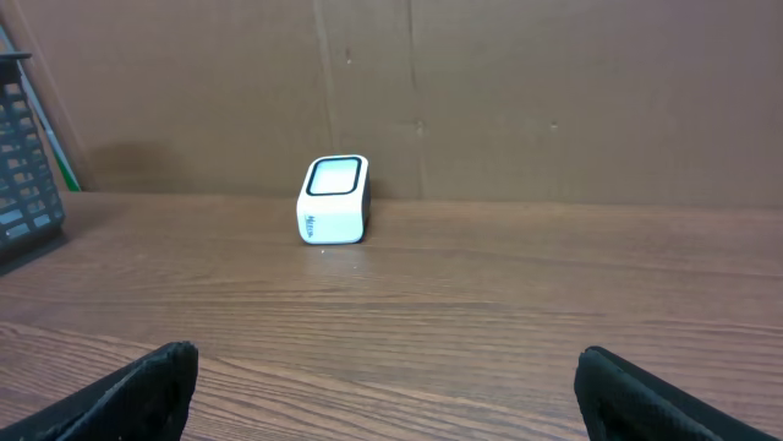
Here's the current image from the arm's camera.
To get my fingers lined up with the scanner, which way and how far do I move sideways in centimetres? Maybe 7.2 cm to the left.
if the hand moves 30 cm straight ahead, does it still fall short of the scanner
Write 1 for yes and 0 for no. 1
